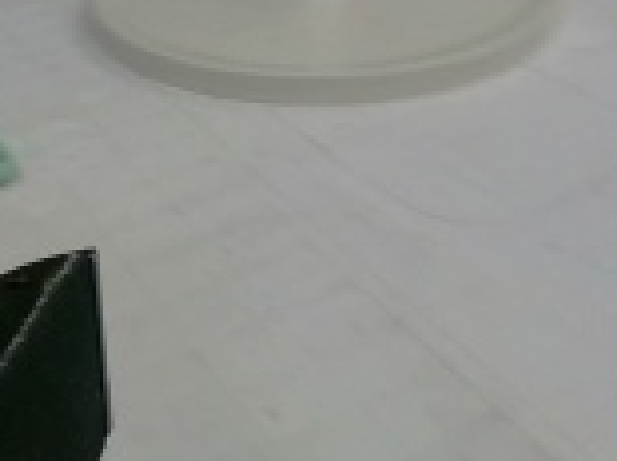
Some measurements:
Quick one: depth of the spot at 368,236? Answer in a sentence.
Looking through the camera, the spot at 368,236 is about 25.2 cm away.
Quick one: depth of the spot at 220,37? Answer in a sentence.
Looking through the camera, the spot at 220,37 is about 34.2 cm away.
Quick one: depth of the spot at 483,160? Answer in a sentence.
Looking through the camera, the spot at 483,160 is about 28.4 cm away.
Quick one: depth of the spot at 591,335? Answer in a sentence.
Looking through the camera, the spot at 591,335 is about 21.4 cm away.
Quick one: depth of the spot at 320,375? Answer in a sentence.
Looking through the camera, the spot at 320,375 is about 20.6 cm away.
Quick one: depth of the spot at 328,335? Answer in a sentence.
Looking through the camera, the spot at 328,335 is about 21.7 cm away.
